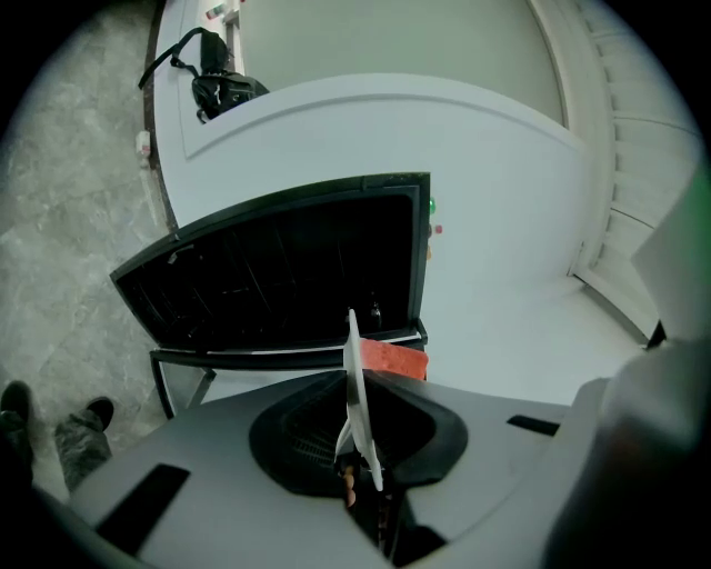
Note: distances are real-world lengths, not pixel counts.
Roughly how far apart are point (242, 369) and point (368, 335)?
36.6cm

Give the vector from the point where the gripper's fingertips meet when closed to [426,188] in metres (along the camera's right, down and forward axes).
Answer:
(0.108, -0.217, 0.136)

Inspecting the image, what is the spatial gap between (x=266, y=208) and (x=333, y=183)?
12.0cm

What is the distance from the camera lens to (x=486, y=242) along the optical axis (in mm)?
607

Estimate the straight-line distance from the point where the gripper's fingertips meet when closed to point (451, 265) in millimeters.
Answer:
674

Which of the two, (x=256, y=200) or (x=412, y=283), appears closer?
(x=256, y=200)

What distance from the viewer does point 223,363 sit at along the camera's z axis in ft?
1.28

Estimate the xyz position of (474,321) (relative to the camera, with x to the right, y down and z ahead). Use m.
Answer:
(0.601, 0.183, 0.741)

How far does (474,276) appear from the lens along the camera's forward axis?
26.86 inches

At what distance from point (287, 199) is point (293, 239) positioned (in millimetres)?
334

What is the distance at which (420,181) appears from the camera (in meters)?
0.24

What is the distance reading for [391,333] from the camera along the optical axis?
421 millimetres

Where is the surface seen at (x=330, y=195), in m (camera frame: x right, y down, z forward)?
(-0.042, -0.145, 0.246)

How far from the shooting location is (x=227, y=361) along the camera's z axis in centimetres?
38.9

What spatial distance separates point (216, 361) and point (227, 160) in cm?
71.1

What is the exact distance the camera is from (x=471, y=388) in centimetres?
51.3

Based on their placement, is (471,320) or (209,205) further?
(471,320)

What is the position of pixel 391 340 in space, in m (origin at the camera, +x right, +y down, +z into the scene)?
(0.089, 0.140, 0.413)

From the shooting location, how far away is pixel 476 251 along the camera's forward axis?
622mm

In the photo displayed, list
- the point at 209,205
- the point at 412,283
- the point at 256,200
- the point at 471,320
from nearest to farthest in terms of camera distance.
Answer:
1. the point at 256,200
2. the point at 412,283
3. the point at 209,205
4. the point at 471,320

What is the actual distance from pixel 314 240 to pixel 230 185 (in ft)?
1.34

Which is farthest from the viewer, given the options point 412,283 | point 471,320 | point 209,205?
point 471,320

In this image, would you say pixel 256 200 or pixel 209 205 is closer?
pixel 256 200

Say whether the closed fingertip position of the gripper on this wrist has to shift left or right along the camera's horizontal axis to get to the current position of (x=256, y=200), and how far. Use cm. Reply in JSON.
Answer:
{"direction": "left", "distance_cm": 17.6}

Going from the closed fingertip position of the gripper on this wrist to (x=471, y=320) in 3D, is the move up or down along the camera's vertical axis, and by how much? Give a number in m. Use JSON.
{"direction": "down", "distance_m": 0.122}

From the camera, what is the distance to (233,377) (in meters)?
0.68

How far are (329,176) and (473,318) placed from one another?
35.50 inches
